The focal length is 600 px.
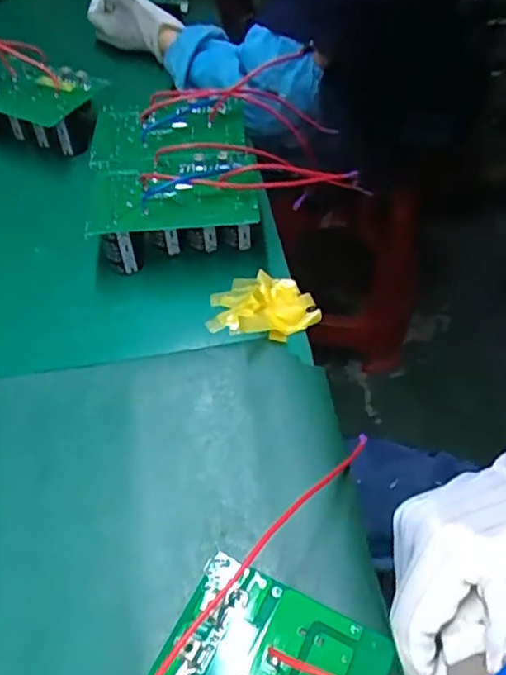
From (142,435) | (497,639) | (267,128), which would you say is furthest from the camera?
(267,128)

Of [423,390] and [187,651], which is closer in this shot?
[187,651]

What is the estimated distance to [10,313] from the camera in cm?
55.9

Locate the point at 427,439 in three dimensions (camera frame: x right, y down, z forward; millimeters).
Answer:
(386, 224, 1314)

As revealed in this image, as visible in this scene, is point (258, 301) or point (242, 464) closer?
point (242, 464)

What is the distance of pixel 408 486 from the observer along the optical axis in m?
0.579

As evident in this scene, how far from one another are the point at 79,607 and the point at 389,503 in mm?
296

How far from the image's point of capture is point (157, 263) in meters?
0.588

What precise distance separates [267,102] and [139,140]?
0.140 metres

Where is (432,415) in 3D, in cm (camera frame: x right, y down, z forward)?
(39.2, 17.2, 130.6)

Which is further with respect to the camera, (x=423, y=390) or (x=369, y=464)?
(x=423, y=390)

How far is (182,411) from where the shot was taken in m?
0.477

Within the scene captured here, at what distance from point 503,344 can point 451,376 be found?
0.129 metres

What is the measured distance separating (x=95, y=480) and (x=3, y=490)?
66mm

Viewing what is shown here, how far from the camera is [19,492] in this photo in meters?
0.425

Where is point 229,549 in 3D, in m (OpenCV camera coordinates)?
(-0.016, 0.143, 0.400)

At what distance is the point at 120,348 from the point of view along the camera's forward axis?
1.722ft

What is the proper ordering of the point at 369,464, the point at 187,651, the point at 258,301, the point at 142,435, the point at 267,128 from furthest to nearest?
the point at 267,128 > the point at 369,464 > the point at 258,301 > the point at 142,435 > the point at 187,651

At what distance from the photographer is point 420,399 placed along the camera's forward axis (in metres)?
1.312

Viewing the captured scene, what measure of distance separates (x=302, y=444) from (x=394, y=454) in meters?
0.196

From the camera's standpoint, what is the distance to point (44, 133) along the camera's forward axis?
2.224 ft

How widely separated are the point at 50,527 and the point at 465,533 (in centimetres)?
28.1

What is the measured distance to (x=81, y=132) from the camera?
0.689 m
